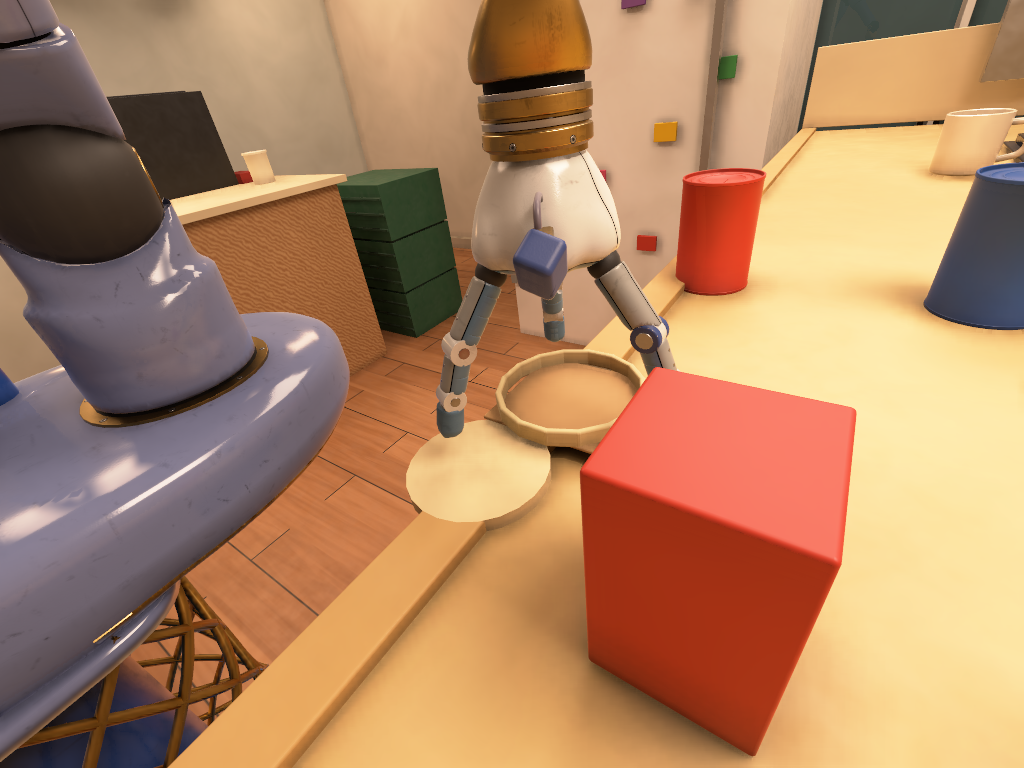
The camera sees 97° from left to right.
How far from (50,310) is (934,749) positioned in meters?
0.561

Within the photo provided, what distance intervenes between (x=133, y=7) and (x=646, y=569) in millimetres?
4190

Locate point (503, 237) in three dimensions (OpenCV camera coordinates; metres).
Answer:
(-0.005, -0.078, 0.243)

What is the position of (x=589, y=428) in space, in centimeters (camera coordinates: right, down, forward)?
(5.2, 3.0, 30.7)

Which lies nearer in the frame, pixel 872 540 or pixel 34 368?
pixel 872 540

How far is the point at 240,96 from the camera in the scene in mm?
3306

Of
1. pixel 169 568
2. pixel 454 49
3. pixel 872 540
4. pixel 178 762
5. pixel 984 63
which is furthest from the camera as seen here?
pixel 454 49

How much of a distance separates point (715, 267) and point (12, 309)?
3755 millimetres

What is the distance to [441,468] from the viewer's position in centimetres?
31.4

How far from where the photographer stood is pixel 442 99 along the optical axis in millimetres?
3485

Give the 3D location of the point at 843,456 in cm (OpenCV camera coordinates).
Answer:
(9.9, 2.2, 13.6)

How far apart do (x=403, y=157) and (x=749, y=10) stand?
323.2 cm

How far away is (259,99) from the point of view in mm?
3412

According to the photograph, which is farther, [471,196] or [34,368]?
[471,196]

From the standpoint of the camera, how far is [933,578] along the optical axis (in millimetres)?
222

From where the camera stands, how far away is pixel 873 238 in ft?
1.998

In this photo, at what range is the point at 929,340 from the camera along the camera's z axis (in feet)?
1.290

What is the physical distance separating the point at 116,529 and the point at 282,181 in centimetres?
218.1

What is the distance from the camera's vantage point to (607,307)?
2144 millimetres

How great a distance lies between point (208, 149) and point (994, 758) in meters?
2.707

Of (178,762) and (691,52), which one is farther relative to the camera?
(691,52)

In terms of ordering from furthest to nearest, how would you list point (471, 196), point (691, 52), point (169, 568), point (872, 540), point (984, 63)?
1. point (471, 196)
2. point (691, 52)
3. point (984, 63)
4. point (169, 568)
5. point (872, 540)

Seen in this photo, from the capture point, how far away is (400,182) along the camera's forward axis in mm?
2295
